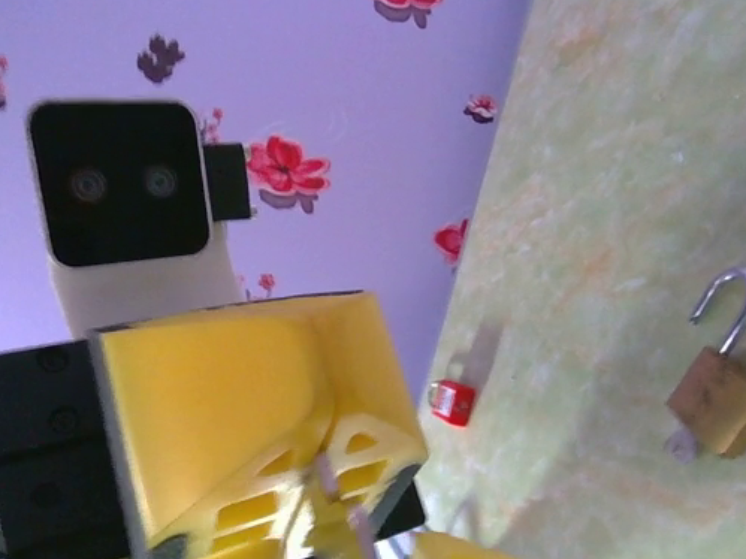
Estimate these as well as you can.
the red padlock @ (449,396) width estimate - 4 centimeters.
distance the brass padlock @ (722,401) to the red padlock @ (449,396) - 31 centimeters.
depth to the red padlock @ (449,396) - 58 centimeters.
